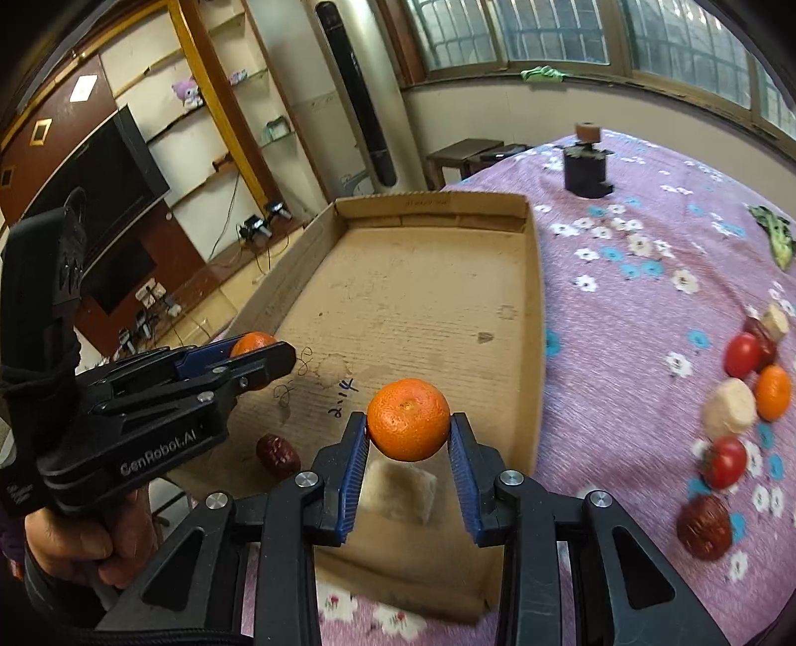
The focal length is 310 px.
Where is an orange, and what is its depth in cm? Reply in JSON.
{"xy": [407, 413], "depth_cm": 10.7}
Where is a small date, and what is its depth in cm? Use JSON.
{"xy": [277, 454], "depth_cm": 15.2}
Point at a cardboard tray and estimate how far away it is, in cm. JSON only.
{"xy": [424, 285], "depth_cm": 24.1}
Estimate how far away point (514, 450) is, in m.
0.145
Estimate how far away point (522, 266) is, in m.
0.237
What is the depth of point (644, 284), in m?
0.193
